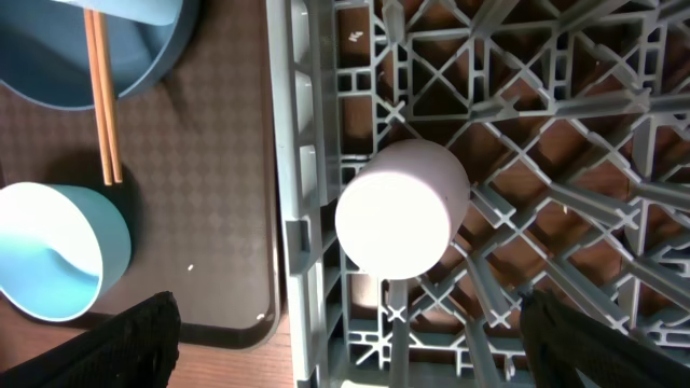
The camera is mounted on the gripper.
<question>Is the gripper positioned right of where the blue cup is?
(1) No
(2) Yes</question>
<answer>2</answer>
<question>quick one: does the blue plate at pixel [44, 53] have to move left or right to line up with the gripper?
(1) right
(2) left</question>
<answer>1</answer>
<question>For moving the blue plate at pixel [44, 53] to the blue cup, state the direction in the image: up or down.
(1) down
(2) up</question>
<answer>1</answer>
